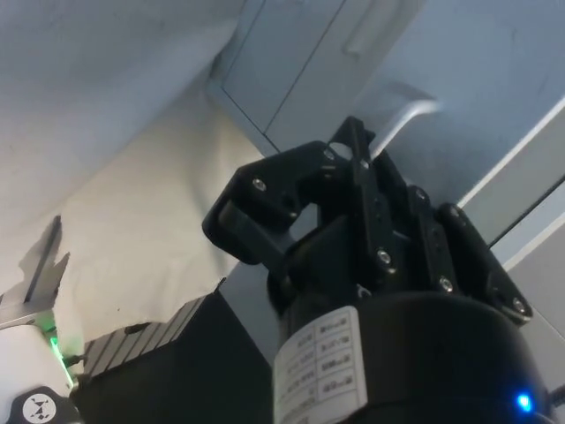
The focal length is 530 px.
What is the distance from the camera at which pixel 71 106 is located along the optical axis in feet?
1.591

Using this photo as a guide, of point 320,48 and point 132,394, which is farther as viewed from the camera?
point 132,394

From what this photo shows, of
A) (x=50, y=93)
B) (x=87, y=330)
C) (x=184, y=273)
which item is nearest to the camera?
(x=50, y=93)

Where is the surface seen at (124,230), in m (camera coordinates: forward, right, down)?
(0.704, -0.208, 0.011)

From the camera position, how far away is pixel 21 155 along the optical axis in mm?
491

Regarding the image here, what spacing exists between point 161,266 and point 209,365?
0.400 metres

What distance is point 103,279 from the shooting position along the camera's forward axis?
0.771 meters

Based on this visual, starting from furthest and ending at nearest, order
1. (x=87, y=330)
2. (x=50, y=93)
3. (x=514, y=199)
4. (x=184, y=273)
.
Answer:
(x=184, y=273) → (x=87, y=330) → (x=50, y=93) → (x=514, y=199)

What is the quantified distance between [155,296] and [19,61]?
0.561 meters

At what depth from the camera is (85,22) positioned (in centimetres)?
43.2

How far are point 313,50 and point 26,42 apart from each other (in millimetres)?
237

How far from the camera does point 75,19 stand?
42.5 centimetres

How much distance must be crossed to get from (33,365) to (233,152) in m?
0.367

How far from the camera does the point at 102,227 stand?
665 mm

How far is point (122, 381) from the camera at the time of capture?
1.100 m

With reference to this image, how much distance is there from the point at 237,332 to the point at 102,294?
44.7 cm

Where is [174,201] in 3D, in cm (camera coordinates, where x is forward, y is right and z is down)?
(72.7, -14.9, -2.7)

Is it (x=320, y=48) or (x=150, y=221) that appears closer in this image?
(x=320, y=48)

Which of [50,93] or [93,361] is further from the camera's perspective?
[93,361]

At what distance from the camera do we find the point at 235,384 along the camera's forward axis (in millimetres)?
1158

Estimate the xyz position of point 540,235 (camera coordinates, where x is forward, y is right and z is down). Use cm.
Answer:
(39.0, 18.5, 1.0)

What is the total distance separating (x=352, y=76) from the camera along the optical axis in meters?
0.468

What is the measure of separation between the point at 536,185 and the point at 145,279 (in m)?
0.627
